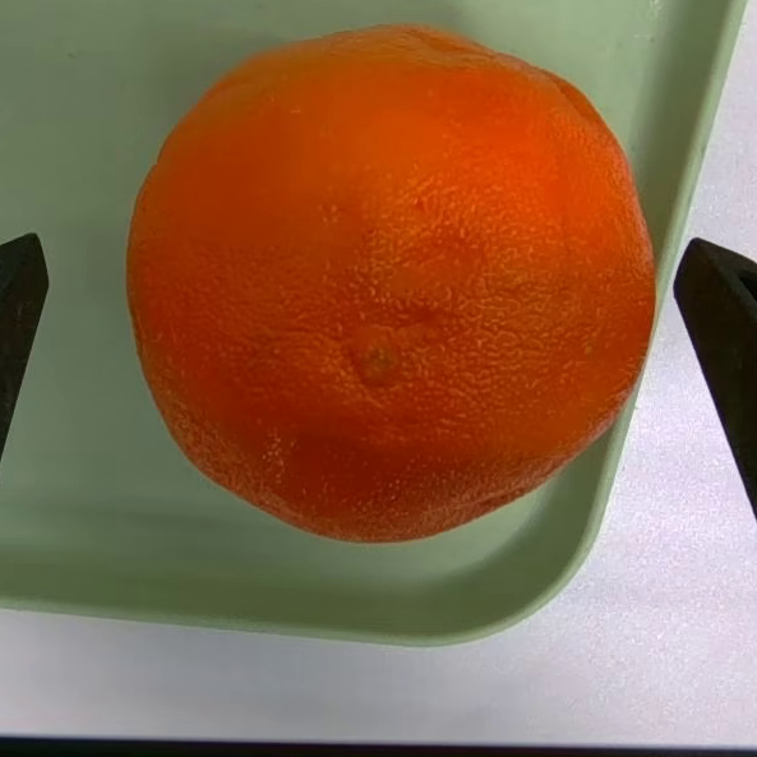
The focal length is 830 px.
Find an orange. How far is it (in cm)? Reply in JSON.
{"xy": [388, 285], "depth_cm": 9.0}
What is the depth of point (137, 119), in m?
0.153
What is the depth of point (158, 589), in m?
0.183
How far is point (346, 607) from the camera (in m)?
0.185
